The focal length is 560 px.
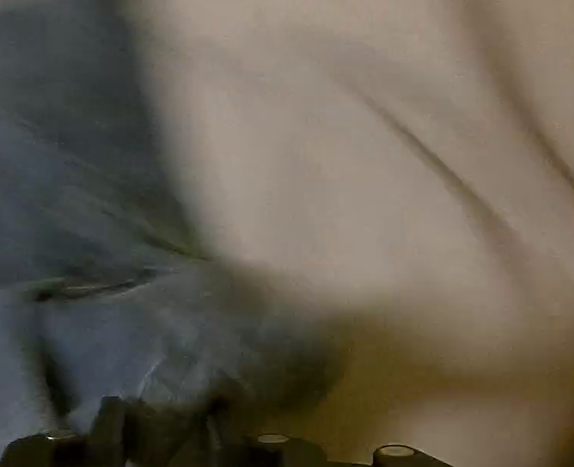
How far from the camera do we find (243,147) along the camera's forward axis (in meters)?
0.26

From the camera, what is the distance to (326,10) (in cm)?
24.4

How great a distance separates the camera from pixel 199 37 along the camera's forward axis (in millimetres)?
269

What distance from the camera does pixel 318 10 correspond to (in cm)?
24.6

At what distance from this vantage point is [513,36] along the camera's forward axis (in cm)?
21.6

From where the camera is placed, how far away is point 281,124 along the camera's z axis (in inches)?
10.19
